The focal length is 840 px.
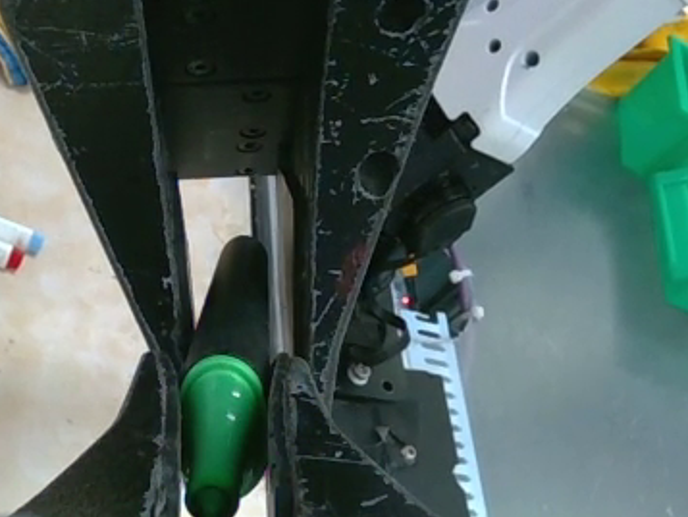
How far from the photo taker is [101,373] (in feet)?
1.372

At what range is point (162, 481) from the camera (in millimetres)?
103

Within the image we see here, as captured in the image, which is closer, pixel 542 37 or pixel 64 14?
pixel 64 14

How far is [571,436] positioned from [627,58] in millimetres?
442

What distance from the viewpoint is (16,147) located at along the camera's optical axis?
468 mm

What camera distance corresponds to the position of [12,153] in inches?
18.30

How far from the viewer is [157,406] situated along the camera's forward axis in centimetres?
11.5

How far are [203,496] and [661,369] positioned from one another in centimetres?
60.4

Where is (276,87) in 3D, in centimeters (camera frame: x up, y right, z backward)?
(3.3, -1.4, -16.4)

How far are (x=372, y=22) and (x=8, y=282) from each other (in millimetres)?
344

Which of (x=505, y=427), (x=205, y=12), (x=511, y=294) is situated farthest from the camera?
(x=511, y=294)

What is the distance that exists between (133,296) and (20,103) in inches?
14.88

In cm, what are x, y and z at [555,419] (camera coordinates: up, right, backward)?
(-10.7, 13.7, -57.2)

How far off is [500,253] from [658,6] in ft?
0.896

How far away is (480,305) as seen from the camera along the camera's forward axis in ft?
1.967

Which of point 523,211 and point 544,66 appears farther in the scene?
point 523,211

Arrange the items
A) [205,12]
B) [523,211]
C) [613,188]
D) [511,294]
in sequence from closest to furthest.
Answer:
1. [205,12]
2. [511,294]
3. [523,211]
4. [613,188]

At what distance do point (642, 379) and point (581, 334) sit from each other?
2.24 inches

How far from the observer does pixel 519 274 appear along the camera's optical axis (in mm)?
640

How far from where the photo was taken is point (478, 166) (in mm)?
430

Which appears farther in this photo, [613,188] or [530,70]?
[613,188]

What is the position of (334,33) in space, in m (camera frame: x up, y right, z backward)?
(0.034, -0.002, -0.129)

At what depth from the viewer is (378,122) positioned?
0.145 metres
